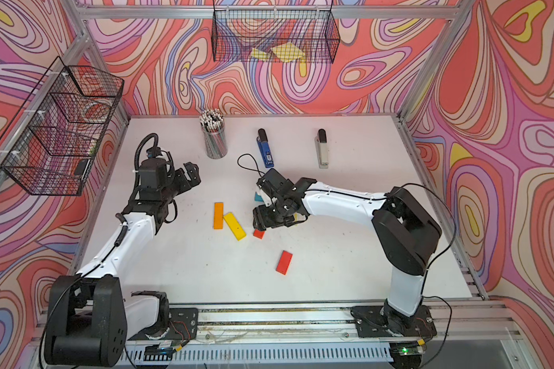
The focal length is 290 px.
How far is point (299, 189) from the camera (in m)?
0.682
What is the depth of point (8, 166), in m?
0.628
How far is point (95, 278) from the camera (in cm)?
43.4
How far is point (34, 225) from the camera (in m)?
0.761
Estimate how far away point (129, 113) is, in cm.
125.0
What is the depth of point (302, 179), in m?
0.708
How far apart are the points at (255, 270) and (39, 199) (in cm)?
61.9
